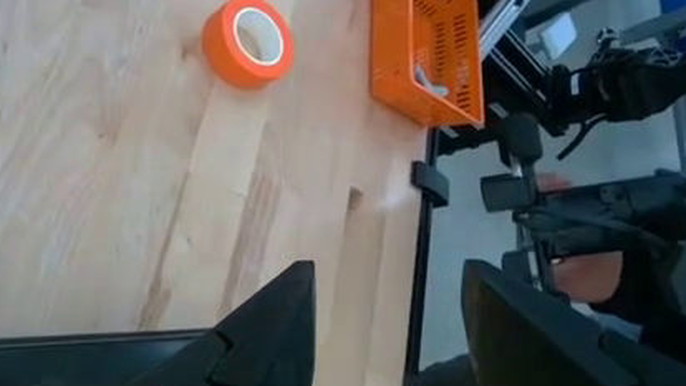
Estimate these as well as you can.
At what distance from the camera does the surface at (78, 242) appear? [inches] 11.1 in
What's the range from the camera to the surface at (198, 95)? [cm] 35.6 cm
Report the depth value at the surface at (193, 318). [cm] 32.2 cm
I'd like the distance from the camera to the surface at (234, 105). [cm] 37.6 cm
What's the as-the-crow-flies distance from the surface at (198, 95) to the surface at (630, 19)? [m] 3.894 m
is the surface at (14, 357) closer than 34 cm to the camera yes
